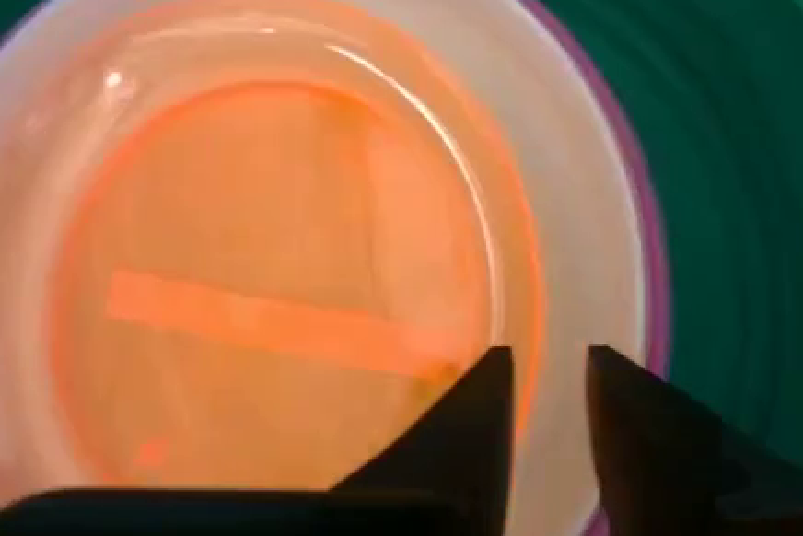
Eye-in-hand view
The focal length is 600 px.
Please estimate the fingertips' distance from the dark green plate @ column 800, row 306. (Unit: centimetres) Roughly is fine. Reply in plain English. -> About 7 centimetres from the dark green plate @ column 800, row 306.
